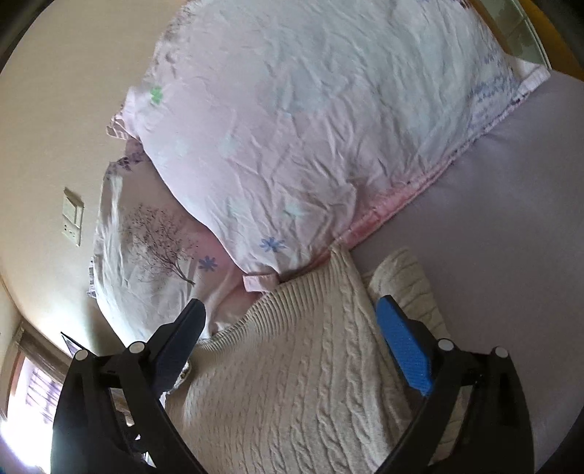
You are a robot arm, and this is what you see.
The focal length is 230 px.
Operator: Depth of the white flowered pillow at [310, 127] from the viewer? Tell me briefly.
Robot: The range from the camera to the white flowered pillow at [310, 127] is 0.144 m.
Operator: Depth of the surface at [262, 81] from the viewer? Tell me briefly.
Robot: The range from the camera to the surface at [262, 81] is 0.128 m.
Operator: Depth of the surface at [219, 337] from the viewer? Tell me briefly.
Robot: The range from the camera to the surface at [219, 337] is 0.299 m.
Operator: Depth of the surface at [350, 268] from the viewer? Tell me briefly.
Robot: The range from the camera to the surface at [350, 268] is 0.197 m.
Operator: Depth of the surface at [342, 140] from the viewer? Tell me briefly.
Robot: The range from the camera to the surface at [342, 140] is 0.148 m.
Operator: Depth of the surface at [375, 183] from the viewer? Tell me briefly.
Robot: The range from the camera to the surface at [375, 183] is 0.179 m.
